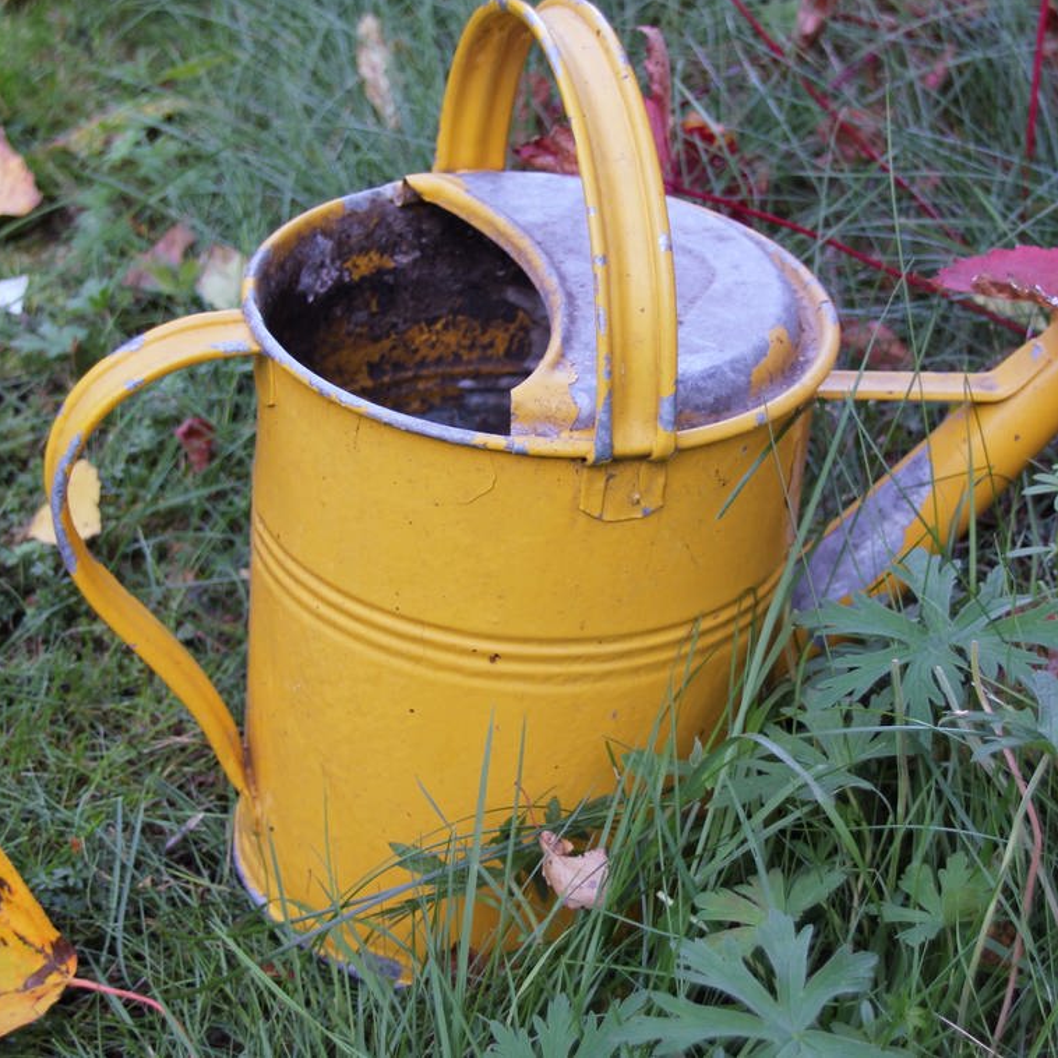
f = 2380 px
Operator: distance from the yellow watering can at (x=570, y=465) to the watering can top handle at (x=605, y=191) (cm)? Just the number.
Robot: 9.3
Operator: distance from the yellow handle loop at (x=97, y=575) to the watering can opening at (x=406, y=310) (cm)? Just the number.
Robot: 16.6
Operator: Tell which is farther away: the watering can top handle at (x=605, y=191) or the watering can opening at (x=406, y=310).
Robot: watering can opening
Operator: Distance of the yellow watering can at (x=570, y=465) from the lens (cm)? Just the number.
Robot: 77.7
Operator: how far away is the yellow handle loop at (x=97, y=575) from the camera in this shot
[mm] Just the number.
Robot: 882
